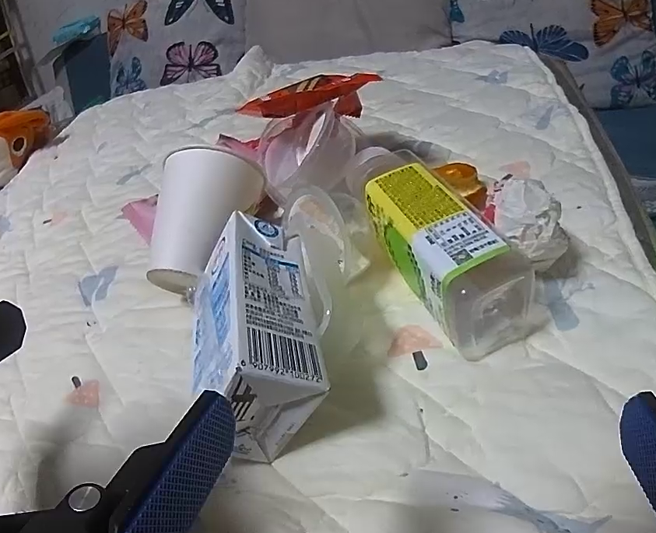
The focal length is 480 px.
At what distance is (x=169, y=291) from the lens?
0.33 m

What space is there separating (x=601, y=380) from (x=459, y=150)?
0.25 meters

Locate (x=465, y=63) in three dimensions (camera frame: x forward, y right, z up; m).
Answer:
(0.557, 0.168, 0.262)

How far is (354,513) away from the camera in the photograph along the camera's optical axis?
188mm

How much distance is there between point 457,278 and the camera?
0.21 meters

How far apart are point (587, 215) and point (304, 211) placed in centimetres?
19.1

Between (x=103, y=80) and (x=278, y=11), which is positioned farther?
(x=103, y=80)

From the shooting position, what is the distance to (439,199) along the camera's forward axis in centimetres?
25.0

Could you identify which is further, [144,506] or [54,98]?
[54,98]

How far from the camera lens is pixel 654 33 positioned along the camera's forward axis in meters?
0.97

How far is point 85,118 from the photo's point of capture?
0.74 m

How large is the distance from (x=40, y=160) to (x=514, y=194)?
0.70m

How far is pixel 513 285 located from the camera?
209 mm

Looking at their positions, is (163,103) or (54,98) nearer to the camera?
(163,103)

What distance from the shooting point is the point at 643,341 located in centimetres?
20.9

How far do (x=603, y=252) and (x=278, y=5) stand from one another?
1208 millimetres

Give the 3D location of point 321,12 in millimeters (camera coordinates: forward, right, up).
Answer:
(1150, -43, 670)
